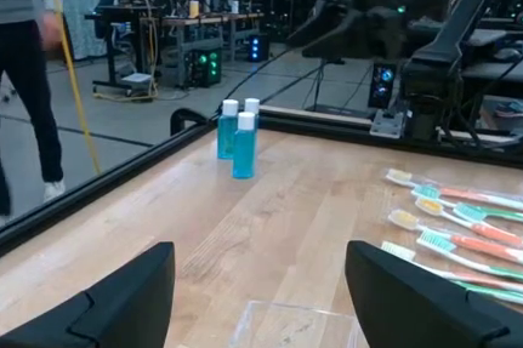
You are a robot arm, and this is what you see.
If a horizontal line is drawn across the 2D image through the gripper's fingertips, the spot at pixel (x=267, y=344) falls below it.
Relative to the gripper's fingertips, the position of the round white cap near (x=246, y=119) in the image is higher.
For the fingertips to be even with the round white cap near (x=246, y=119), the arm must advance 42.4 cm.
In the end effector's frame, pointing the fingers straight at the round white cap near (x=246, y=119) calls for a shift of 2.2 cm right and 4.0 cm down.
